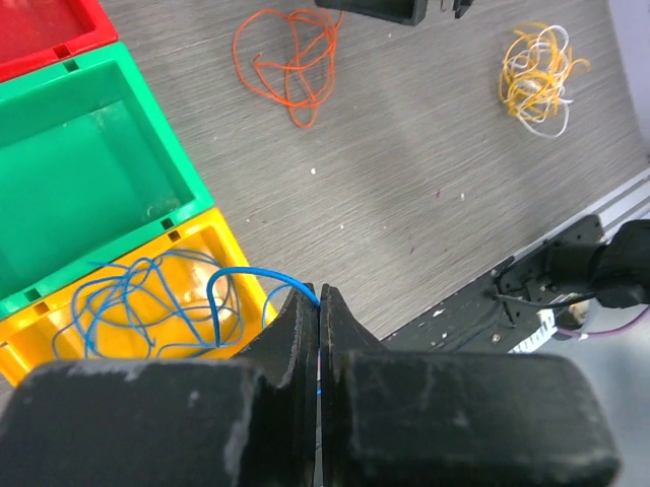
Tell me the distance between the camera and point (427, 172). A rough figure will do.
442 mm
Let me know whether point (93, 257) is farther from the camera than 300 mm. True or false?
false
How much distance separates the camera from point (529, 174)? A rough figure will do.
503 mm
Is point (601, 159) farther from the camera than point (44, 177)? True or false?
true
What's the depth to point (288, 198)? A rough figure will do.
381 mm
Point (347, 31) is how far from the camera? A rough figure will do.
401 mm
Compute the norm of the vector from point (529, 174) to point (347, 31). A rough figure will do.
287 mm
